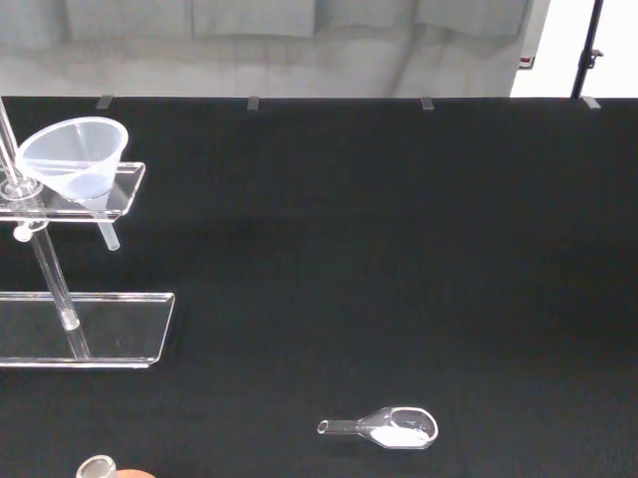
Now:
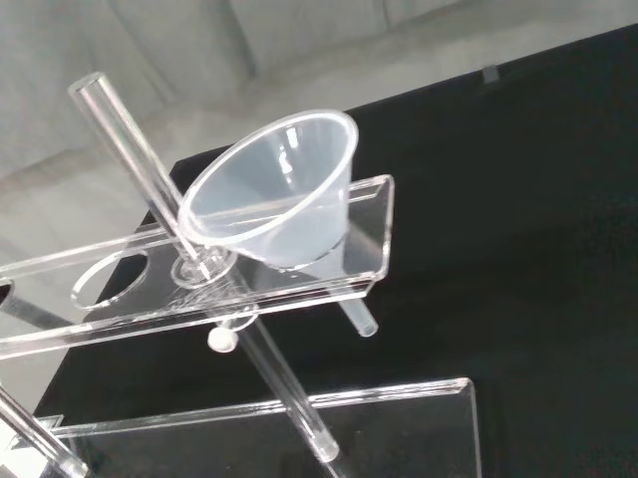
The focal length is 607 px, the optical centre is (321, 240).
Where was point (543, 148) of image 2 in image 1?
[267, 167]
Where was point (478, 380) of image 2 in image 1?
[180, 297]
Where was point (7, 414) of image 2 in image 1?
out of view
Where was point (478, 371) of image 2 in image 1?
[181, 292]
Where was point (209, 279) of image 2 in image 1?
[21, 197]
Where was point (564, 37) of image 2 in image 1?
[324, 87]
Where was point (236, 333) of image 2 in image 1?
[33, 232]
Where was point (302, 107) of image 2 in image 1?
[107, 76]
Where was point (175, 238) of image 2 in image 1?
[7, 168]
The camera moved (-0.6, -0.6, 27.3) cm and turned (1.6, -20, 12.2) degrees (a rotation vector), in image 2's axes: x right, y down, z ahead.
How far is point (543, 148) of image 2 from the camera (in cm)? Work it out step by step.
In image 1: (267, 167)
Lens distortion: small
With the camera's turn undone = (267, 167) rotated by (-1.6, 20, -12.2) degrees = (468, 173)
Parallax in x = 468 - 543 = -75 px
Pixels from centre = 468 - 321 = 147 px
Depth = (focal length · move right - pixels from centre · move ahead) / parallax = (607 · (-0.6) - 147 · 27.3) / (-75) = (-364.2 - 4013.1) / (-75) = -4377.3 / (-75) = 58.4 cm
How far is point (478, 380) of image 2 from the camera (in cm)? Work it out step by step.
In image 1: (180, 297)
Lens distortion: small
With the camera's turn undone = (180, 297) rotated by (-1.6, 20, -12.2) degrees = (410, 319)
Parallax in x = 410 - 478 = -68 px
Pixels from centre = 410 - 321 = 89 px
Depth = (focal length · move right - pixels from centre · move ahead) / parallax = (607 · (-0.6) - 89 · 27.3) / (-68) = (-364.2 - 2429.7) / (-68) = -2793.9 / (-68) = 41.1 cm
